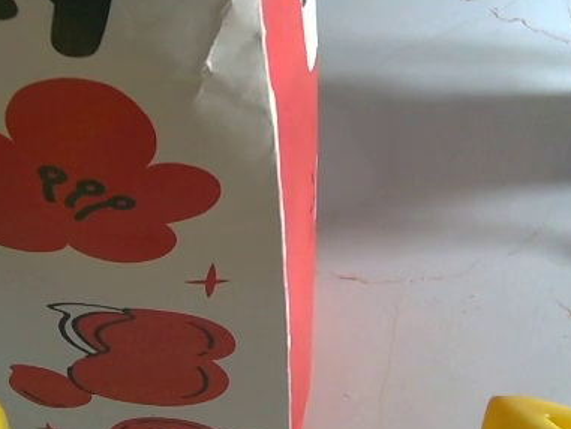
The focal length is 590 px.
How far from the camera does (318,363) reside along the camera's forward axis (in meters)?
0.281

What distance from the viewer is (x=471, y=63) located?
15.75 inches

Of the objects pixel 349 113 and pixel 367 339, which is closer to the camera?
pixel 367 339

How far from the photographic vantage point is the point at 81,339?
0.425 feet

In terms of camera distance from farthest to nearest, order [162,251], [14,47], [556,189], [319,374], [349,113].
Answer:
[349,113] → [556,189] → [319,374] → [162,251] → [14,47]

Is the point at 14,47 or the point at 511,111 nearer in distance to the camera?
the point at 14,47

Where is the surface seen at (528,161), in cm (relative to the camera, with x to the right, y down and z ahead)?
(14.0, -3.1, 35.3)

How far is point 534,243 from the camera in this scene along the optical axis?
0.321m

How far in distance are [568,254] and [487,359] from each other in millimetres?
78

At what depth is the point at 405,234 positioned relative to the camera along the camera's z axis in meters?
0.323

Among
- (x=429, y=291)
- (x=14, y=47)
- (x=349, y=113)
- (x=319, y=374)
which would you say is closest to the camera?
(x=14, y=47)

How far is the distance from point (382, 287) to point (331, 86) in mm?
146

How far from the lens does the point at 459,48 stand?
0.408m

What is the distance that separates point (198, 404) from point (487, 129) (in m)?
0.270

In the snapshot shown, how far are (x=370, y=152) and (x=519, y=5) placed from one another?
181 millimetres

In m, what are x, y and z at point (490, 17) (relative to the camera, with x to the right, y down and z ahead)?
(0.144, -0.139, 0.427)

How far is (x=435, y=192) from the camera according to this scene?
0.339 metres

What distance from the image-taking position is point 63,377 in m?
0.148

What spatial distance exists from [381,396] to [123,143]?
0.225 metres

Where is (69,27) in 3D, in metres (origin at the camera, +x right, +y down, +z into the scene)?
(-0.024, -0.021, 0.063)

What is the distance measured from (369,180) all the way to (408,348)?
0.101 metres

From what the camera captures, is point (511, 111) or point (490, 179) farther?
point (511, 111)

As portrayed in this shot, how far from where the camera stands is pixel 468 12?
0.430 metres
